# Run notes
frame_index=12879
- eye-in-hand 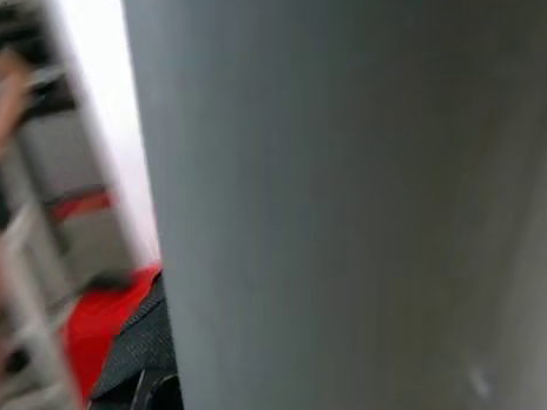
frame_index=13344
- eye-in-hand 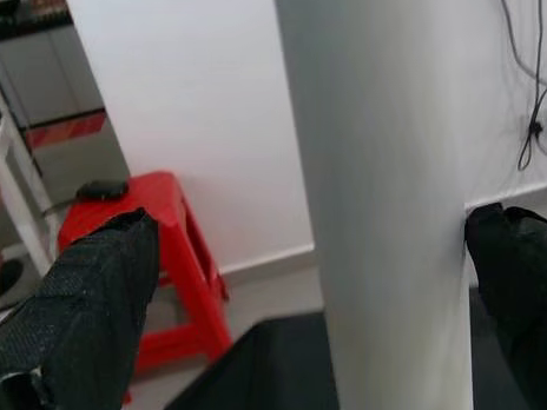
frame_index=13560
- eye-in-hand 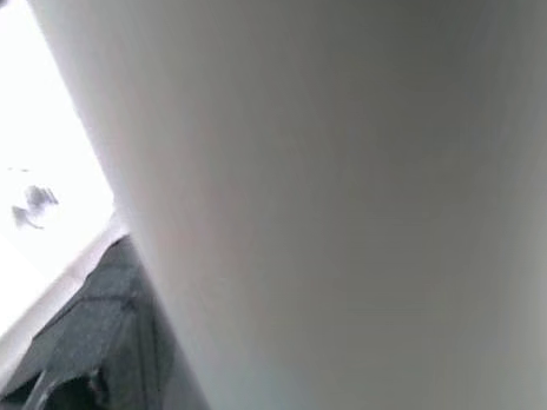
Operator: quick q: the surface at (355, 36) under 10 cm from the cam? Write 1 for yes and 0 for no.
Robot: 1
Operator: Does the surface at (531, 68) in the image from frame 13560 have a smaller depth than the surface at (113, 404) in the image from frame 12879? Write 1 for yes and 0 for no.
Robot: 1
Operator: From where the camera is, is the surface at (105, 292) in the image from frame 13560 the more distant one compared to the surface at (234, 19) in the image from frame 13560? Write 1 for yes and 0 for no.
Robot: 1
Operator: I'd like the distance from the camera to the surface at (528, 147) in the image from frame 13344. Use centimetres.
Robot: approximately 129.6 cm
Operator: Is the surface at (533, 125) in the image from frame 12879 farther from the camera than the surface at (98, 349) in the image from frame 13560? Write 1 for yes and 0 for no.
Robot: 0
